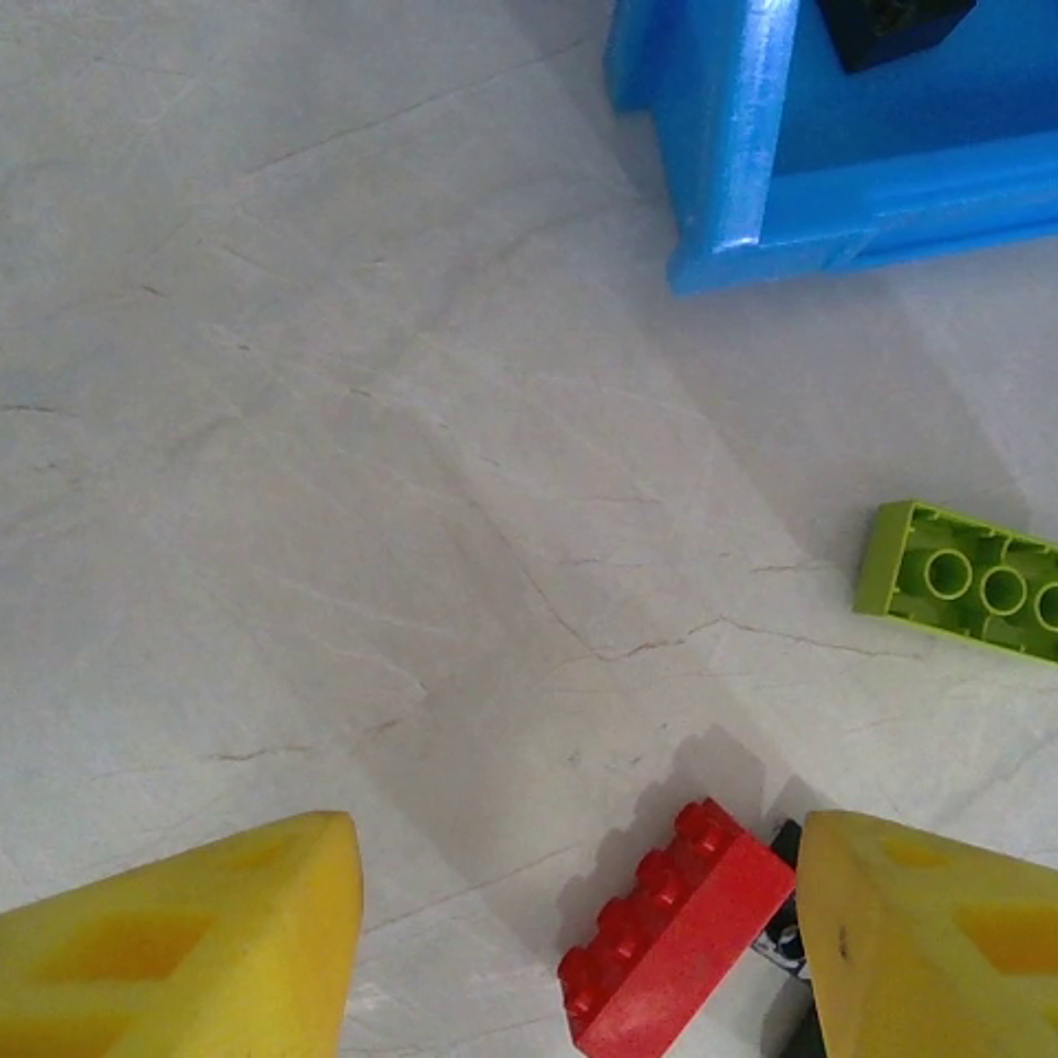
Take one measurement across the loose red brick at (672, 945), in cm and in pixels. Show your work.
Physical span ~ 3.4 cm
Edge pixels: (615, 900), (720, 984)
Apparent span = sqrt((720 - 615)**2 + (984 - 900)**2) = 134 px
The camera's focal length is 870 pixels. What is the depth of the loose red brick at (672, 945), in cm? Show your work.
Distance from the camera = focal length * physical span / apparent span = 870 * 3.4 / 134 = 22.1 cm
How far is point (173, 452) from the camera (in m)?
0.223
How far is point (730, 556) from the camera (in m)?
0.239
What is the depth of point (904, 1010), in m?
0.066
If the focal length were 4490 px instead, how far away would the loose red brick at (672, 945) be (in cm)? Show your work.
Distance from the camera = focal length * physical span / apparent span = 4490 * 3.4 / 134 = 113.9 cm
